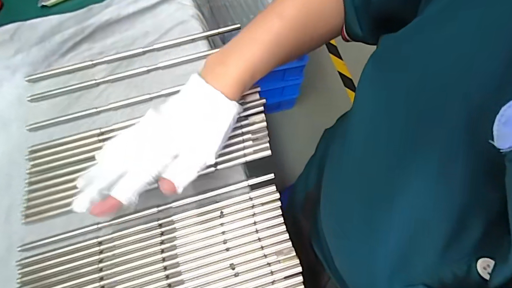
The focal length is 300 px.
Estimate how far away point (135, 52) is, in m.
0.368
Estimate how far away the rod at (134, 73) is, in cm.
35.4
